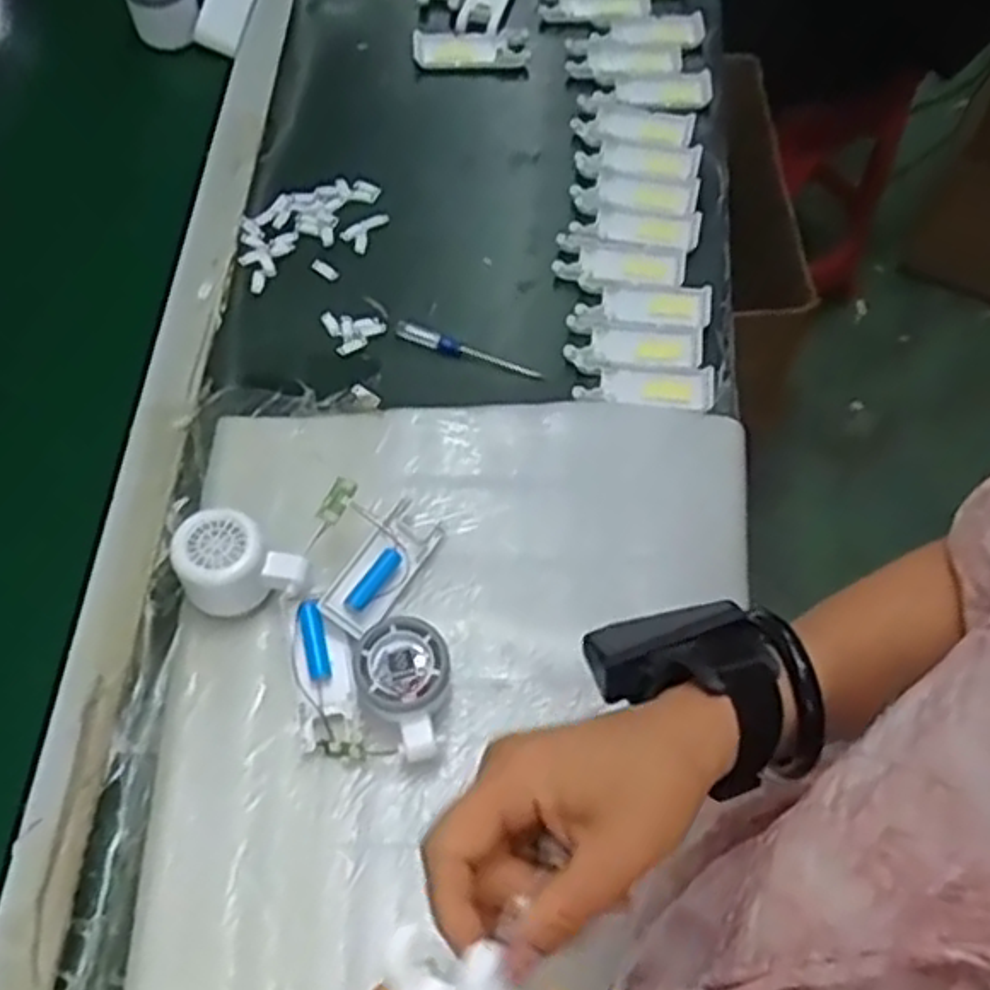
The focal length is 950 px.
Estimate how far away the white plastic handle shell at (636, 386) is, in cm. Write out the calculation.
Edges: (572, 389), (715, 389)
Real span parallel to the image plane ≈ 10.9 cm
Span in the image = 715 − 572 = 143 px
Distance from the camera = focal length × real span ÷ span in the image = 950 × 10.9 ÷ 143 = 72.4 cm
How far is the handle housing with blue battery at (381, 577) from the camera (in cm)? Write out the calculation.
Edges: (438, 525), (350, 639)
Real span parallel to the image plane ≈ 9.6 cm
Span in the image = √((438 − 350)² + (639 − 525)²) = 144 px
Distance from the camera = focal length × real span ÷ span in the image = 950 × 9.6 ÷ 144 = 63.3 cm
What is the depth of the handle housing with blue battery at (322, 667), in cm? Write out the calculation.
Edges: (312, 598), (337, 755)
Real span parallel to the image plane ≈ 10.1 cm
Span in the image = √((337 − 312)² + (755 − 598)²) = 159 px
Distance from the camera = focal length × real span ÷ span in the image = 950 × 10.1 ÷ 159 = 60.3 cm
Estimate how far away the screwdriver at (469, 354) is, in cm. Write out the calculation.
Edges: (394, 327), (541, 380)
Real span parallel to the image plane ≈ 12.2 cm
Span in the image = √((541 − 394)² + (380 − 327)²) = 156 px
Distance from the camera = focal length × real span ÷ span in the image = 950 × 12.2 ÷ 156 = 74.3 cm
